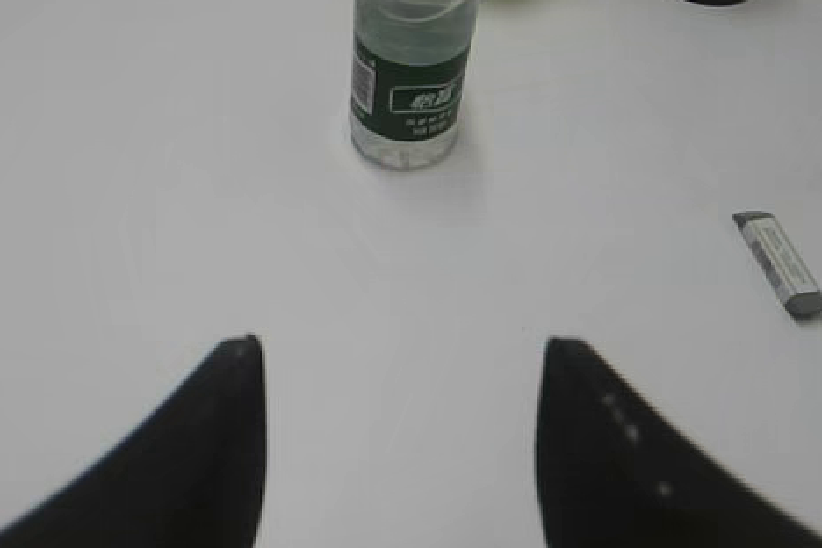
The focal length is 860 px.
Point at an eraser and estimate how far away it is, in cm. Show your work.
Location: (796, 288)
Edge pixels: (750, 211), (812, 315)
Span in the image = √((812 - 750)² + (315 - 211)²) = 121 px
True span ≈ 5.9 cm
Distance = focal length × true span / span in the image = 860 × 5.9 / 121 = 41.9 cm
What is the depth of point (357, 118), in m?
0.450
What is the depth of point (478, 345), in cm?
39.3
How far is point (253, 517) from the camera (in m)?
0.112
